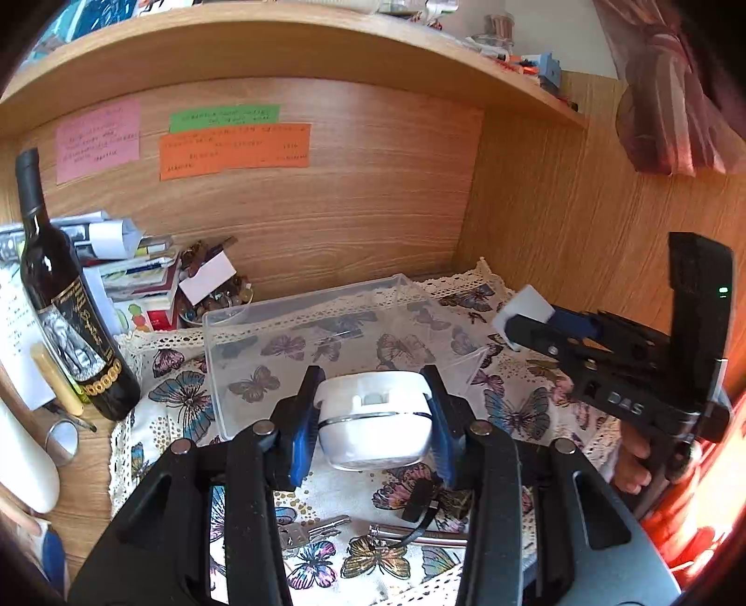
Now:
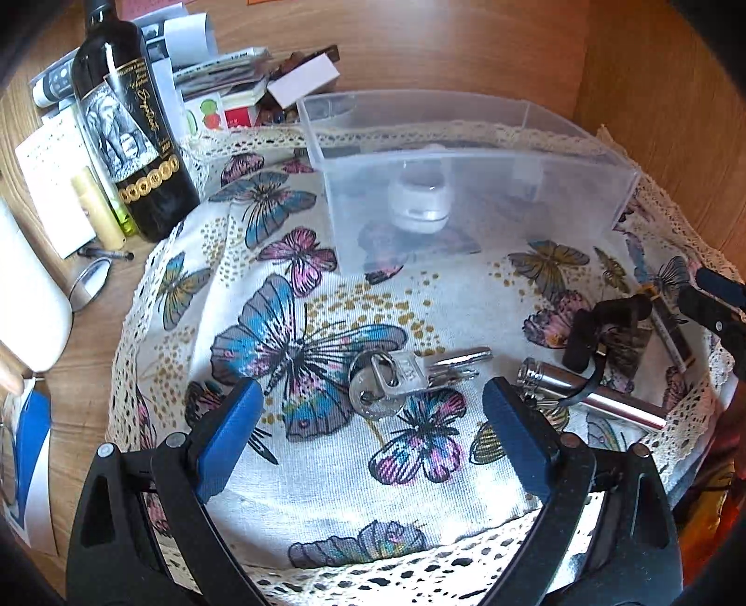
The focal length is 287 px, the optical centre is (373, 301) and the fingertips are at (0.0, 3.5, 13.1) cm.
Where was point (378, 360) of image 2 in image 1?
[280, 531]
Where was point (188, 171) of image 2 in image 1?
[127, 362]
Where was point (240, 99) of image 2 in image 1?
[158, 302]
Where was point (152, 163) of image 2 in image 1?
[102, 371]
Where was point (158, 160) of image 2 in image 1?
[106, 367]
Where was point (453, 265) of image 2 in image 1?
[322, 466]
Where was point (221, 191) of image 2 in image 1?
[156, 389]
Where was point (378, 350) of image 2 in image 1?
[280, 523]
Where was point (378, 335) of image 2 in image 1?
[279, 513]
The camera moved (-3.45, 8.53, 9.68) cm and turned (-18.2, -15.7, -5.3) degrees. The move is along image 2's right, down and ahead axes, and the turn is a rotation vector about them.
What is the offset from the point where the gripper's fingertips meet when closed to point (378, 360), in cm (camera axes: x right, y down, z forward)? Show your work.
Match in image 1: (280, 531)
Lens distortion: too large to triangulate
Estimated depth ≈ 12.4 cm
Right of the camera = (x − centre x) × depth ÷ focal length = (378 − 373) × 12.4 ÷ 287 = 0.2 cm
Down from the camera = (y − centre y) × depth ÷ focal length = (360 − 301) × 12.4 ÷ 287 = 2.5 cm
Offset = (right, down, depth) − fingertips = (0.2, 2.5, 12.4) − (0.0, 3.5, 13.1) = (0.2, -1.0, -0.7) cm
Would closing now pinch that exact spot? yes
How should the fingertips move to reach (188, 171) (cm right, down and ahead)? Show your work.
Match in image 1: (127, 362)
Lens distortion: too large to triangulate
Estimated depth ≈ 22.3 cm
Right of the camera ≈ -18.6 cm
Down from the camera ≈ -13.0 cm
Offset = (right, down, depth) − fingertips = (-18.6, -13.0, 22.3) − (0.0, 3.5, 13.1) = (-18.6, -16.5, 9.2) cm
Would closing now pinch that exact spot? no
